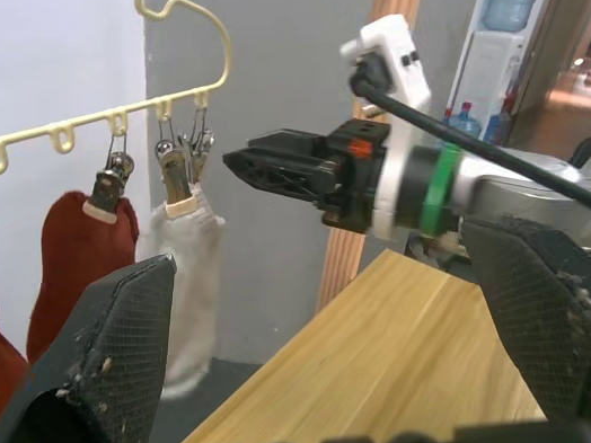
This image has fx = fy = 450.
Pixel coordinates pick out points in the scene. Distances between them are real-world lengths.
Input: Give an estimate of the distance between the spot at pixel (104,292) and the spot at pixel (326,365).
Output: Best guess: 39 centimeters.
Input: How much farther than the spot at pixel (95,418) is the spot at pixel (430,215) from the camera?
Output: The gap is 18 centimeters.
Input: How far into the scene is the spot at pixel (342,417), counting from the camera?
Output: Looks like 39 centimeters.
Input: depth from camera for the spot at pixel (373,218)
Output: Depth: 25 centimeters.
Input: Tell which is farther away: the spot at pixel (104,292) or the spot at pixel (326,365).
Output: The spot at pixel (326,365), I'd say.
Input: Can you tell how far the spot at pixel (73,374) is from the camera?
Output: Approximately 6 centimeters.
